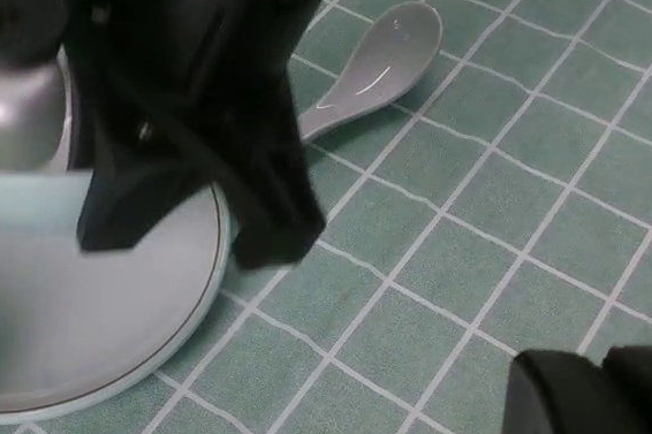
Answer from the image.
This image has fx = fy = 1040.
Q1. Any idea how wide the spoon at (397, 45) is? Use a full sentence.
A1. The spoon at (397, 45) has a width of 3.3cm.

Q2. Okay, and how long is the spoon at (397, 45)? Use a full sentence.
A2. At its longest, the spoon at (397, 45) measures roughly 7.8cm.

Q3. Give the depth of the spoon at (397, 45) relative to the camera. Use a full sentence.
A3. The spoon at (397, 45) has a depth from the camera of 52.0cm.

